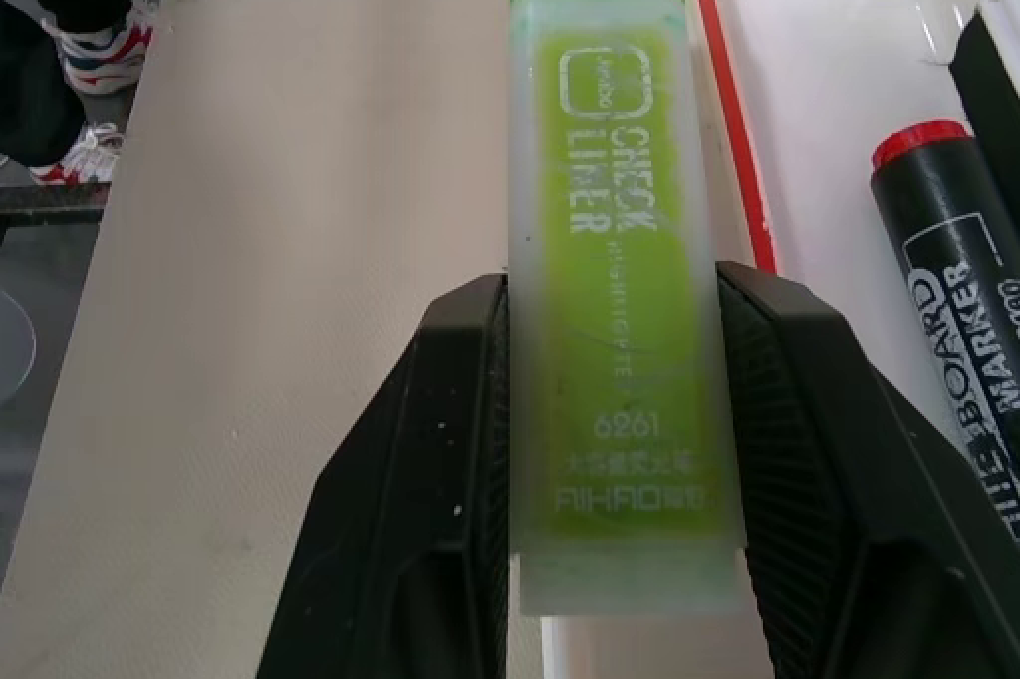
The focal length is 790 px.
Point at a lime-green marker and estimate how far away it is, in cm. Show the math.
Location: (606, 245)
Edges: (510, 224), (706, 207)
Size in the image = sqrt((706 - 510)^2 + (224 - 207)^2) = 197 px
True size ≈ 2.3 cm
Distance = focal length * true size / size in the image = 790 * 2.3 / 197 = 9.2 cm
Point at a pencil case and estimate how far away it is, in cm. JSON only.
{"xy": [827, 6], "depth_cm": 16.5}
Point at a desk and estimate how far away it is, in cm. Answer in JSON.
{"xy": [319, 146], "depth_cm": 16.7}
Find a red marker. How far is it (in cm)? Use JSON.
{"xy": [1009, 327], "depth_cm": 11.8}
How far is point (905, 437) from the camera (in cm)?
6.4
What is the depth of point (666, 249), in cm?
8.9
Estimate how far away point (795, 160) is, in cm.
14.7
